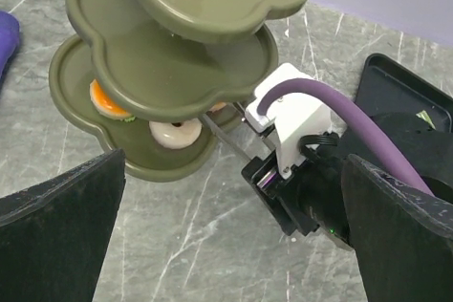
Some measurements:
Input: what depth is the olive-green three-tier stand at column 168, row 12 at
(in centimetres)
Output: 27.7 centimeters.
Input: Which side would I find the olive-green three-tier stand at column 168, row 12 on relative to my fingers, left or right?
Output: Left.
